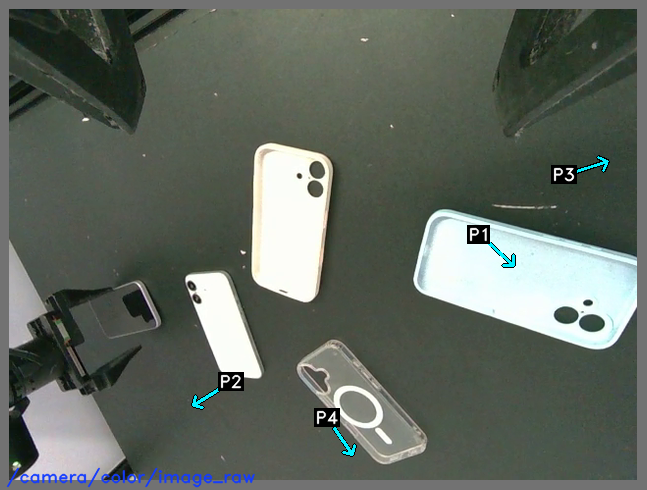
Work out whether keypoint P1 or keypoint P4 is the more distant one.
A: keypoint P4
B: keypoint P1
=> A
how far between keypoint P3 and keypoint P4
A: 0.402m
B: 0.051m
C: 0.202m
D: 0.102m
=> A
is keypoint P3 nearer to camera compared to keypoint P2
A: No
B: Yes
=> B
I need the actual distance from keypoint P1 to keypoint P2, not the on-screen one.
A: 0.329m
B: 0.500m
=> B
